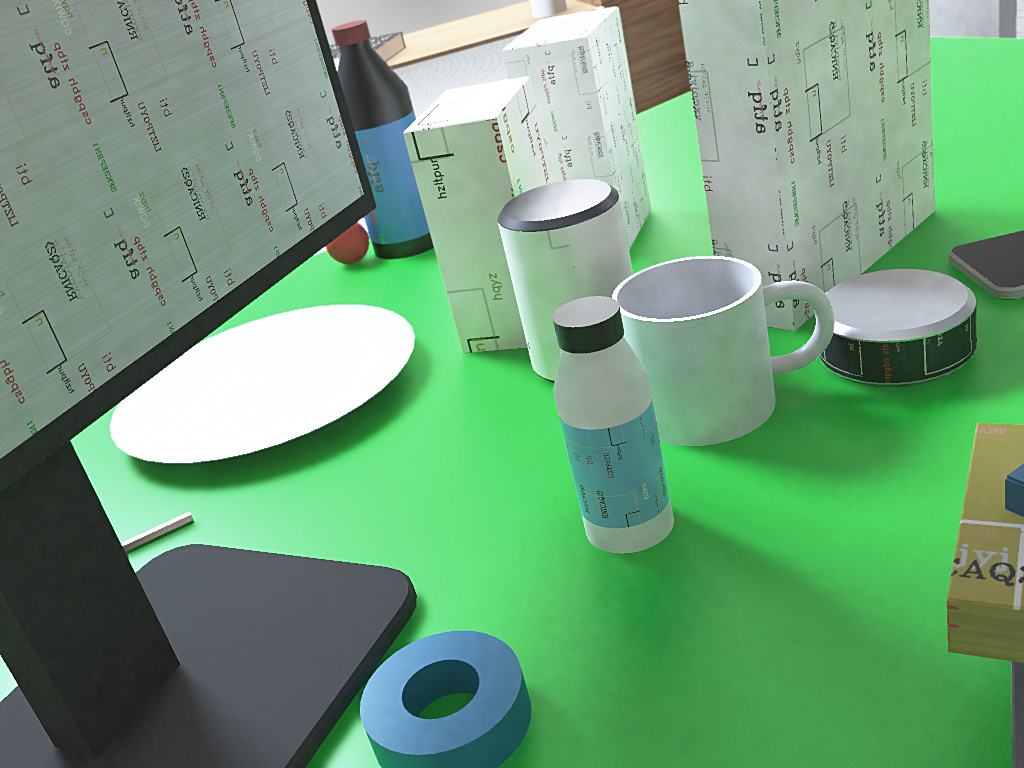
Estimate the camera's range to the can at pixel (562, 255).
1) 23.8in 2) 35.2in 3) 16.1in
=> 1) 23.8in
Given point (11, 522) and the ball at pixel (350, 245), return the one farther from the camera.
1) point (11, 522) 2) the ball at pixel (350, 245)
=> 2) the ball at pixel (350, 245)
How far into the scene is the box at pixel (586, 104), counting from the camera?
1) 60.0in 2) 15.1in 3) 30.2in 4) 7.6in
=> 3) 30.2in
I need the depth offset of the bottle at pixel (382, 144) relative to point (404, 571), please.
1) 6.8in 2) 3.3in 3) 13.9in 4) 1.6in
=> 3) 13.9in
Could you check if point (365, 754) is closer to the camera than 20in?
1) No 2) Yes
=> 2) Yes
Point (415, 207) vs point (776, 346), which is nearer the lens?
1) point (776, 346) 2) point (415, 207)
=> 1) point (776, 346)
